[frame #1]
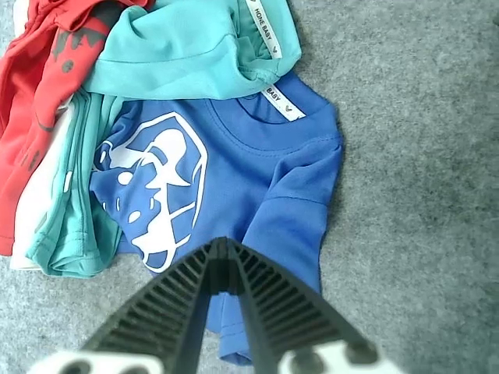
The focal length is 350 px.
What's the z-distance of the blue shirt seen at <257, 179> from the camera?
about 24 centimeters
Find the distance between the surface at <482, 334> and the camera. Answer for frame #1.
about 20 centimeters
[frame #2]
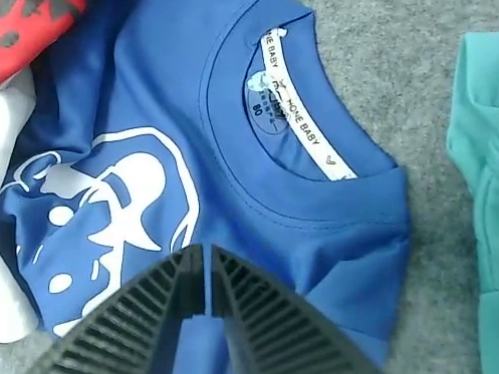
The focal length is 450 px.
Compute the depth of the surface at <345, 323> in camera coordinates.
about 18 centimeters
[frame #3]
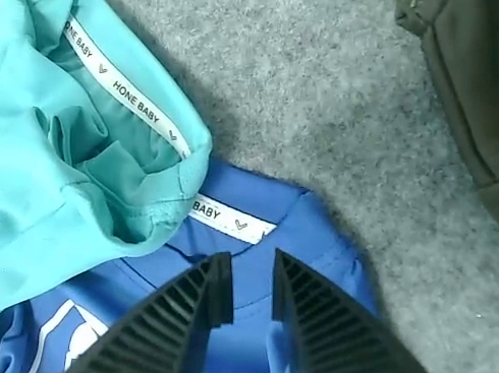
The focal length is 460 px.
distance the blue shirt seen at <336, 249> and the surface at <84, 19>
about 15 centimeters
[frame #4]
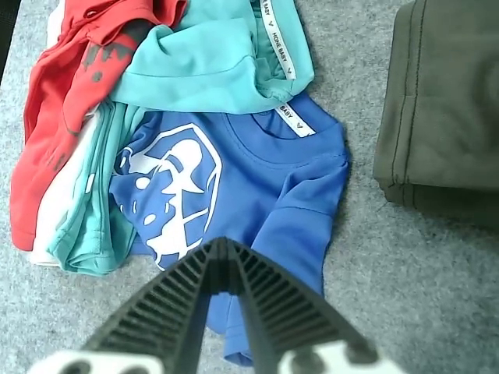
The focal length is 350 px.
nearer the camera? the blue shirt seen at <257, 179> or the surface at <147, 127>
the blue shirt seen at <257, 179>
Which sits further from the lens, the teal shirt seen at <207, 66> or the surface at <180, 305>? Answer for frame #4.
the teal shirt seen at <207, 66>
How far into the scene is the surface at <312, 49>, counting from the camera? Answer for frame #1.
about 26 centimeters
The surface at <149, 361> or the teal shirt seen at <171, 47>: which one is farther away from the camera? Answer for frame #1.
the teal shirt seen at <171, 47>
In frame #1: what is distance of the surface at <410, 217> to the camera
about 22 centimeters
